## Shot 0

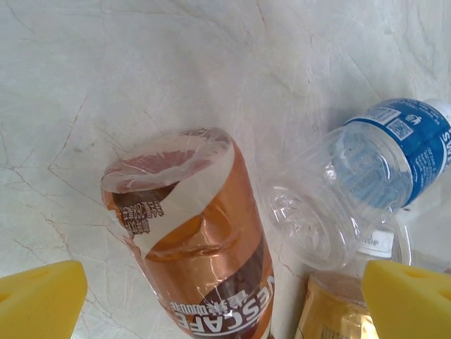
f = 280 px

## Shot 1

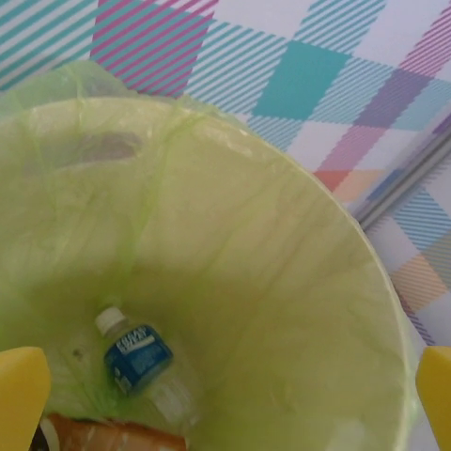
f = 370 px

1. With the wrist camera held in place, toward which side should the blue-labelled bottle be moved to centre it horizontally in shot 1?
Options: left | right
right
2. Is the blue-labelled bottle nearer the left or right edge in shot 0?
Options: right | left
right
